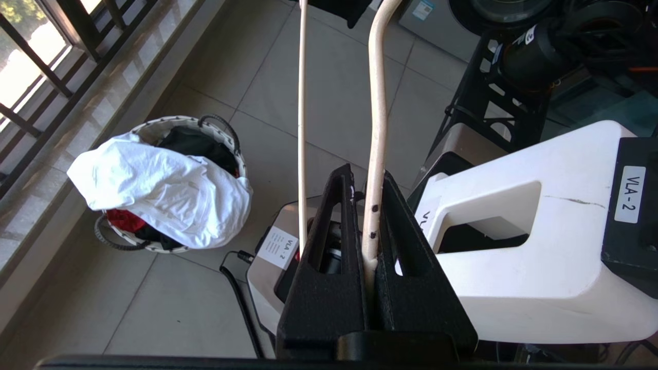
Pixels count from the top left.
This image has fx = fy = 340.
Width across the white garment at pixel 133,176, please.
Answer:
Best guess: 19.0 cm.
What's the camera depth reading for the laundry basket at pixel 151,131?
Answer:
About 90.8 cm.
